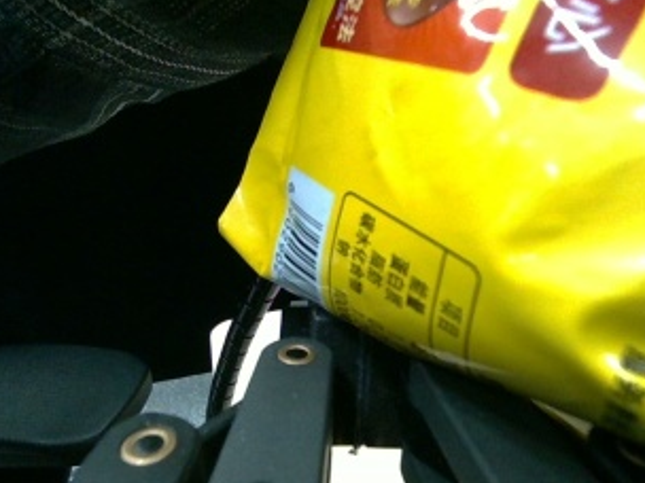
What is the distance between the camera and the spot at (30, 229)? In millimeters, please. Digits only.
937

Tell me the distance from the camera to the spot at (107, 280). In millimeters, please. Digits only.
978

Say which is more distant from the camera: the spot at (43, 403) or the spot at (79, 236).
spot at (79, 236)

how far is the spot at (202, 162) from the spot at (79, 236) in real life
In millimeters, please. Digits only.
311

Need depth of the spot at (187, 151) from the camera. In millimeters, please. Digits only.
898

What's the z-distance of the spot at (202, 162) from the camera? In millimeters, please. Digits only.
908

Depth to the spot at (179, 350), please. In millimeters, please. Digits only.
1061

what's the real distance the spot at (43, 403) to the spot at (30, 229)
In millimeters, please. Digits only.
826

